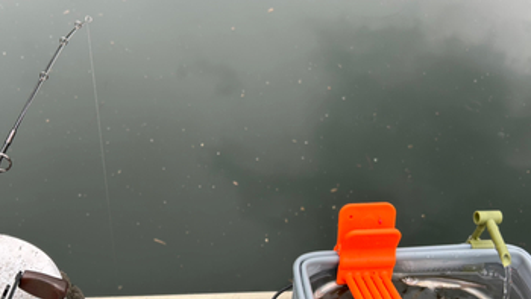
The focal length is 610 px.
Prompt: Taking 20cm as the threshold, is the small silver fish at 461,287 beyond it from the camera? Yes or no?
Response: yes

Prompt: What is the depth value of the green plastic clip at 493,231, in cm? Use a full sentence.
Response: The green plastic clip at 493,231 appears at a camera distance of 44.0cm.

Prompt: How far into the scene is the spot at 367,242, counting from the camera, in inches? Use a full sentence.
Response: Seen from the camera, the spot at 367,242 lies at a depth of 17.4in.

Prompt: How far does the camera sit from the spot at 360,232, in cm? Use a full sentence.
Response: From the viewpoint of this photo, the spot at 360,232 is 43.6cm away.

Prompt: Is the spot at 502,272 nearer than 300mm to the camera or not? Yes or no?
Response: no

